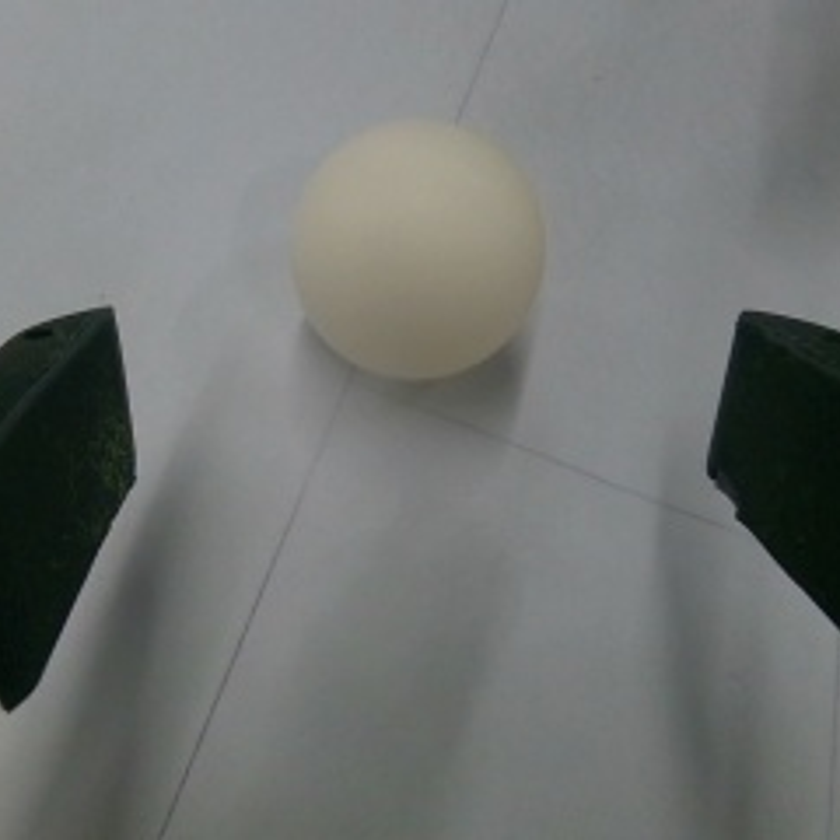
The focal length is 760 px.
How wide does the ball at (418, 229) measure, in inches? roughly 1.4 in
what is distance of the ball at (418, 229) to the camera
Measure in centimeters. roughly 10.3 cm
